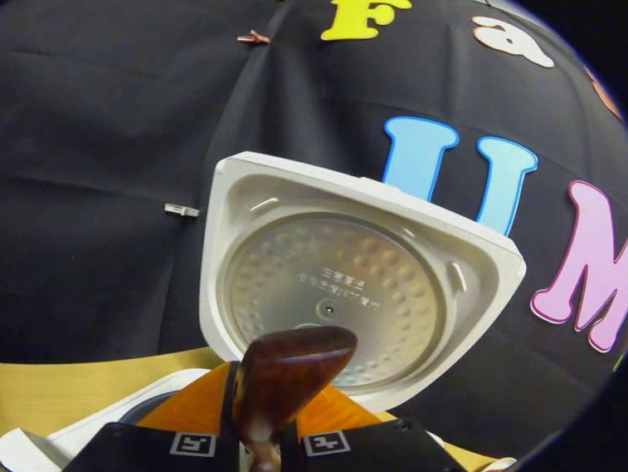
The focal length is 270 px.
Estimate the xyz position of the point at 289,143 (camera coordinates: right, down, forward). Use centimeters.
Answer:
(-5.5, -27.1, 64.9)

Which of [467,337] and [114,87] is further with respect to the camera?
[114,87]

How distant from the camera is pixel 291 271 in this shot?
199mm

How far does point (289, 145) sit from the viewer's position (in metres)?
0.651

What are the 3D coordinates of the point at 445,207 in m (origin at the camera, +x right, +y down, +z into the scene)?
(0.267, -0.065, 0.488)

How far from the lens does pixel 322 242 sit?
0.185 meters

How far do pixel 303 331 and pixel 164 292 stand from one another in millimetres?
981

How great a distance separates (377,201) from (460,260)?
0.070 m

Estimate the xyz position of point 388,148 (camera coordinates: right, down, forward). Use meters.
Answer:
(0.177, -0.220, 0.558)

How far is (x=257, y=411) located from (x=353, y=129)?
2.098 feet

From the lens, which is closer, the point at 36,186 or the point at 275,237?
the point at 275,237

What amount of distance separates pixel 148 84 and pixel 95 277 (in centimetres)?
77.7

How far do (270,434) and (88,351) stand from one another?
1136mm

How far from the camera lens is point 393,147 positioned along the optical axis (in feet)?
1.788

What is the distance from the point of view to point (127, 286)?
2.565 feet

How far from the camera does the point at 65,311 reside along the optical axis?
577 mm

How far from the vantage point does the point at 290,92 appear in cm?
62.9

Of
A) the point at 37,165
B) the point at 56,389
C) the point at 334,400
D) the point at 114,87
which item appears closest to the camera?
the point at 334,400

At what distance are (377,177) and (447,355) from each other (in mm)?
485

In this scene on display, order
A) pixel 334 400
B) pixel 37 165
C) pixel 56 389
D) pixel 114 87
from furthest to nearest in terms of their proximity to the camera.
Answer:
pixel 114 87, pixel 37 165, pixel 56 389, pixel 334 400

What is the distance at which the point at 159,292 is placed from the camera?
856 millimetres

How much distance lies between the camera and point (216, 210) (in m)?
0.192

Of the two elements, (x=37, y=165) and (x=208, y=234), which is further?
(x=37, y=165)
